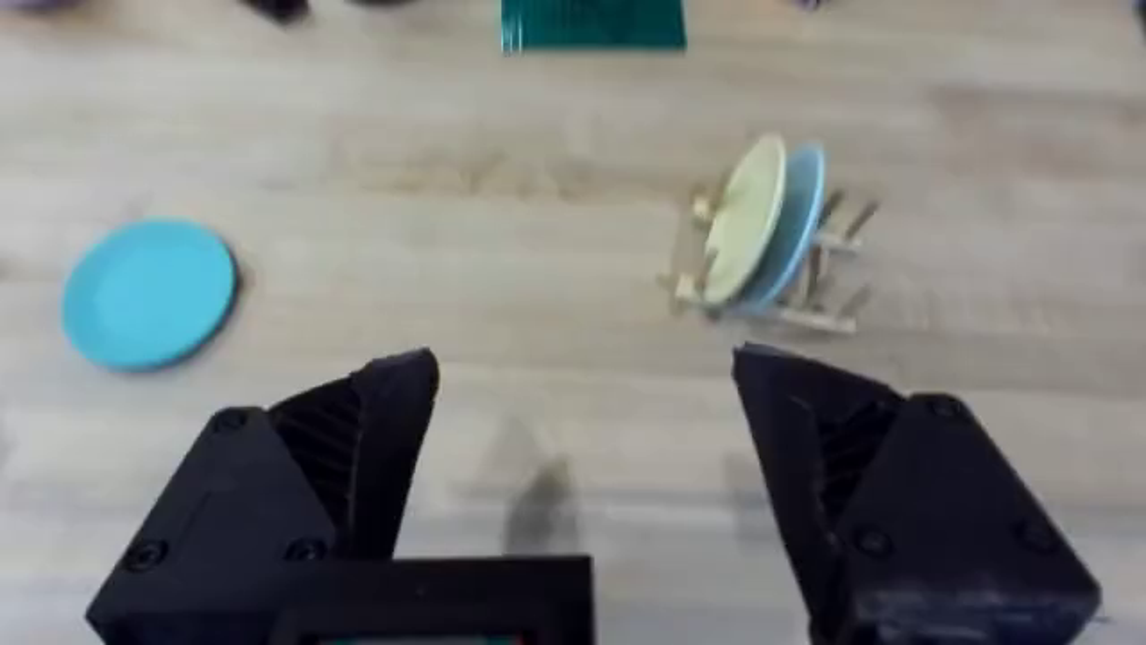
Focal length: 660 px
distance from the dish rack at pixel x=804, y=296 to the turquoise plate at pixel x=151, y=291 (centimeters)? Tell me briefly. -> About 47 cm apart.
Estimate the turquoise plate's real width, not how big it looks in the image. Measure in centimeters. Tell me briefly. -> Something like 12 cm.
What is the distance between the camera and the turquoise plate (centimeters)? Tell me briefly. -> About 46 cm.
